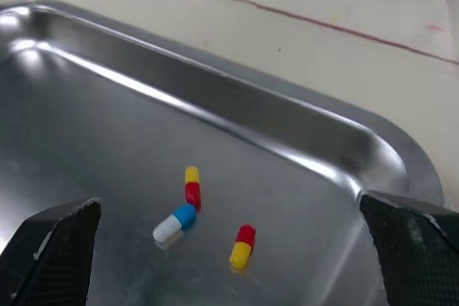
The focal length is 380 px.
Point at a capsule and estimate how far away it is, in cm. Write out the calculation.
Position in the image: (185, 215)
Endpoints: (154, 239), (194, 209)
Span in pixels = √((194 - 154)² + (239 - 209)²) = 50 px
Actual span ≈ 2.2 cm
Distance from the camera = focal length · actual span / span in pixels = 380 · 2.2 / 50 = 16.7 cm
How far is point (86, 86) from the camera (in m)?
0.244
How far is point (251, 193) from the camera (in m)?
0.177
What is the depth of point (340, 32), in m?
0.251
